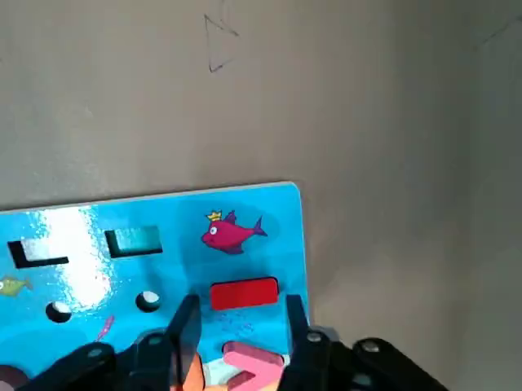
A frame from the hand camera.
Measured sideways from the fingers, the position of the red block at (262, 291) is 0.009 m right.
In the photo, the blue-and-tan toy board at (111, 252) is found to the left of the gripper.
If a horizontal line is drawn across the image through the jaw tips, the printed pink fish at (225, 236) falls above it.
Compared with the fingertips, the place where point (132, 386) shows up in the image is lower.
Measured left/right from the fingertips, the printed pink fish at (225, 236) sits 0.009 m left.
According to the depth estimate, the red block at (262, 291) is 0.157 m from the camera.
